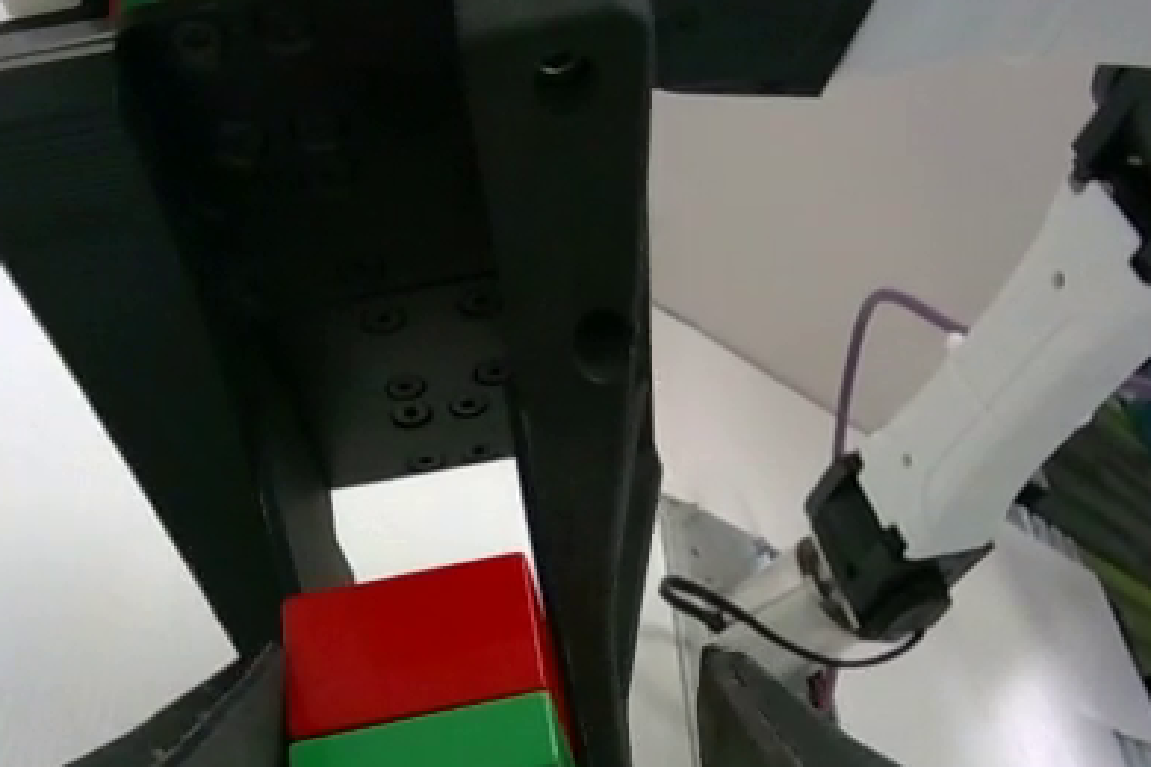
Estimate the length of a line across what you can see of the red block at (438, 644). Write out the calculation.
True size ≈ 3.2 cm
Opposite edges: (288, 656), (547, 636)
Size in the image = √((547 − 288)² + (656 − 636)²) = 260 px
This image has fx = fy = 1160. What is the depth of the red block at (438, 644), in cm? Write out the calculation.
Depth = focal length × true size ÷ size in the image = 1160 × 3.2 ÷ 260 = 14.3 cm
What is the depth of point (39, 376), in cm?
48.5
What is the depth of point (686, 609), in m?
0.647
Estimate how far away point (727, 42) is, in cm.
22.3
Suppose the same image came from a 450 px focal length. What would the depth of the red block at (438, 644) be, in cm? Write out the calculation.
Depth = focal length × true size ÷ size in the image = 450 × 3.2 ÷ 260 = 5.5 cm
